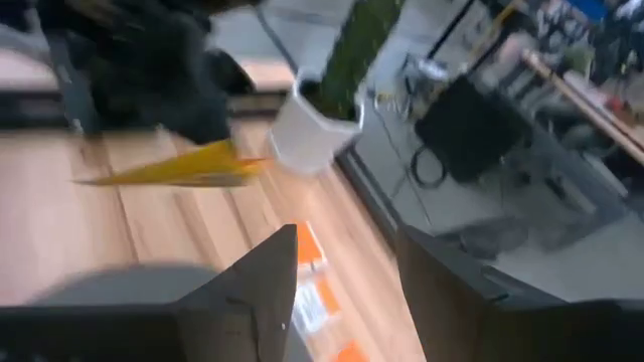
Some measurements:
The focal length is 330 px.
How much does the wrist need to advance for the fingertips to be even with the white pot near (x=309, y=137)? [inches] Return JSON. -> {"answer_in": 16.7}
In this wrist-cam shot, is the white pot near (x=309, y=137) on the left or the right side of the fingers? Return JSON. -> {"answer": "left"}
